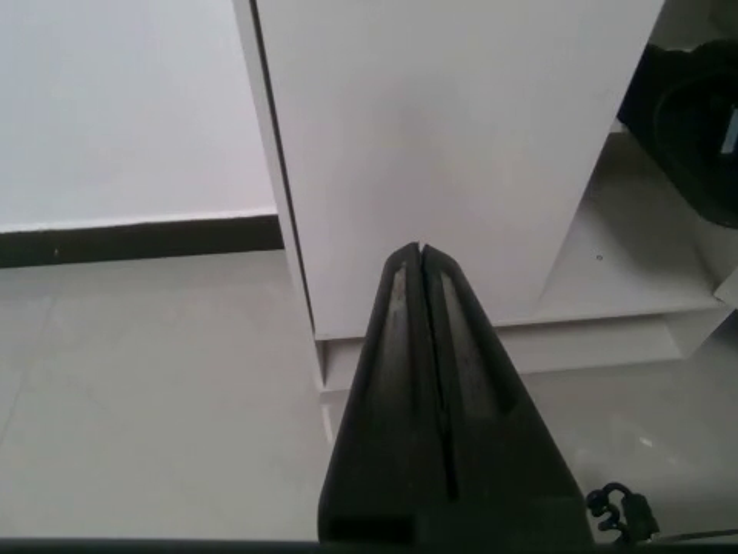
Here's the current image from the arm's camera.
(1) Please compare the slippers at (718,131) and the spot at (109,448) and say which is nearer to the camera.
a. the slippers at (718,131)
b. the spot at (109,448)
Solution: a.
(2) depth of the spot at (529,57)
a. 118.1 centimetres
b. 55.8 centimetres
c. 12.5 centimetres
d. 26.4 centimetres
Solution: d.
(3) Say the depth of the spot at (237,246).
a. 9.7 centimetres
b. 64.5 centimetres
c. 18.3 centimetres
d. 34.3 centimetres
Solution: b.
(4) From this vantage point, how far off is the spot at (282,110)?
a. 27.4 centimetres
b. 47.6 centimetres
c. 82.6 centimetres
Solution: a.
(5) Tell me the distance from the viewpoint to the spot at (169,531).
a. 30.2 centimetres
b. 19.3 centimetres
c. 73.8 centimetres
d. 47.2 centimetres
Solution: d.
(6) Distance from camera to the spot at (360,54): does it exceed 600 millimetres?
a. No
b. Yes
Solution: a.
